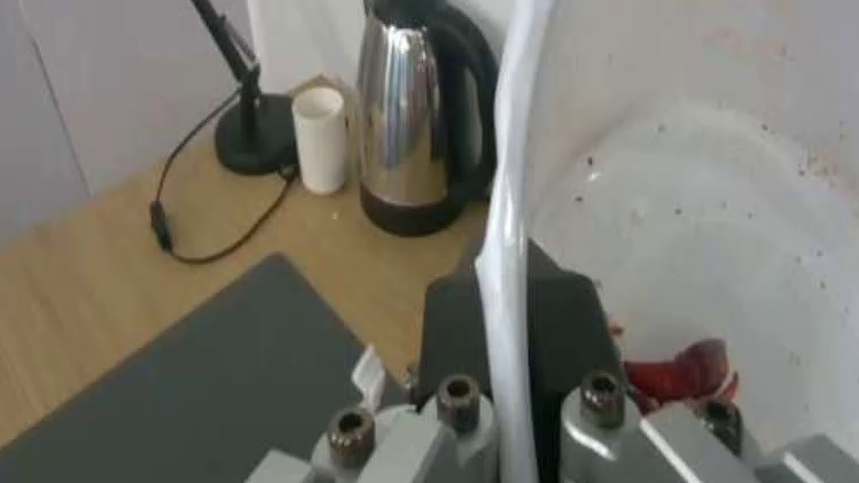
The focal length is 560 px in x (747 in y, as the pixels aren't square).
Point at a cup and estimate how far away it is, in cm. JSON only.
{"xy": [318, 108], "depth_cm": 77.0}
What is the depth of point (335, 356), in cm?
62.6
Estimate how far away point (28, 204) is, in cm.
114.8
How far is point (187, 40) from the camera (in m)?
1.17
